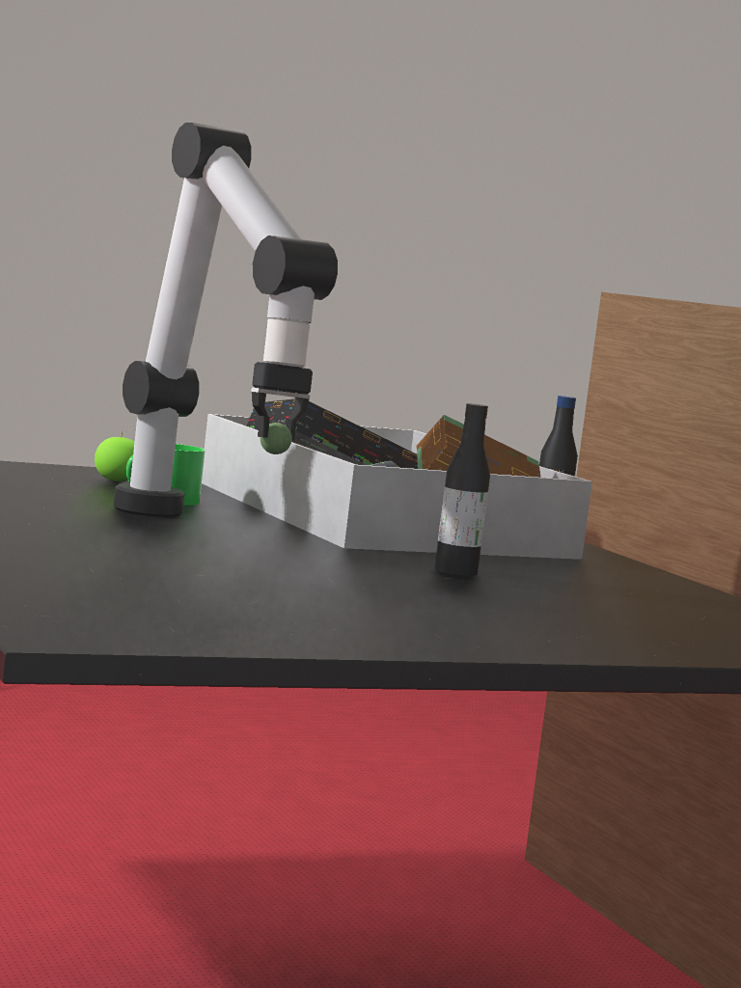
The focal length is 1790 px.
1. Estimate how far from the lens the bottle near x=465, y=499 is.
About 2.43 m from the camera.
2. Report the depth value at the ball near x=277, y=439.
2.39 m or so.
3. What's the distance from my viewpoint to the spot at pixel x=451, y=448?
About 2.67 m.
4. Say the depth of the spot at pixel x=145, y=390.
2.61 m.
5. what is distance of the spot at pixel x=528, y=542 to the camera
It's about 2.68 m away.
